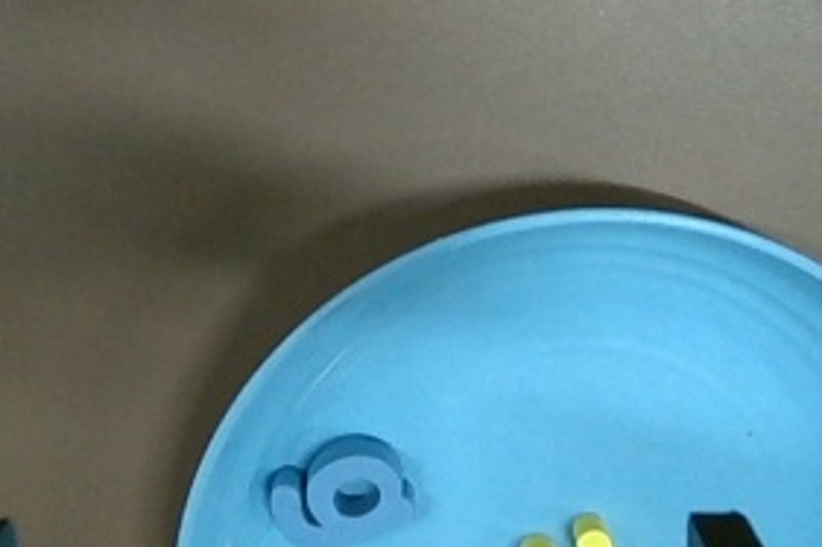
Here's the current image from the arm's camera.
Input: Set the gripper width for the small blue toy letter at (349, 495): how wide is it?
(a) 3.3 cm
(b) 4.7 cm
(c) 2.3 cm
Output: a
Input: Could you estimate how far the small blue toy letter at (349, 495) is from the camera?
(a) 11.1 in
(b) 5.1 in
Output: a
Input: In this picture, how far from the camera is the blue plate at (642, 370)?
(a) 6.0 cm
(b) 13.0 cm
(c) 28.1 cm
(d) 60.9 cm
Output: c
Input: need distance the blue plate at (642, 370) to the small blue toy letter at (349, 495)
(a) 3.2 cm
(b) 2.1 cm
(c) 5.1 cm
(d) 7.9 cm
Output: d
